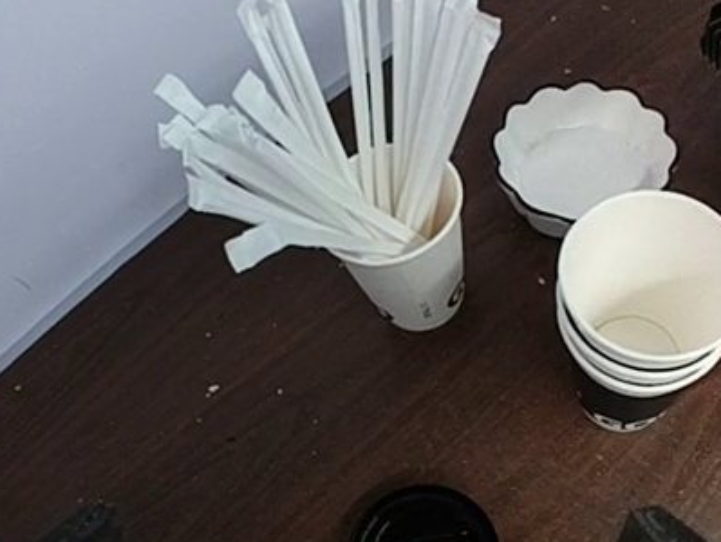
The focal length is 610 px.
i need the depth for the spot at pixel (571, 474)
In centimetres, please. It's about 34.0 centimetres away.
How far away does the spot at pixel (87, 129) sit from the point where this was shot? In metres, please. 0.477 metres, roughly.
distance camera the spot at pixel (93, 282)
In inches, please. 21.5 inches.
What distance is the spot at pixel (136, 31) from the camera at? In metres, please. The camera is 0.454 metres from the spot at pixel (136, 31).
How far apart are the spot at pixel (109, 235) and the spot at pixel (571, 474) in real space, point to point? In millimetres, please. 451 millimetres
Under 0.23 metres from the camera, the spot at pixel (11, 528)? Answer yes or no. no
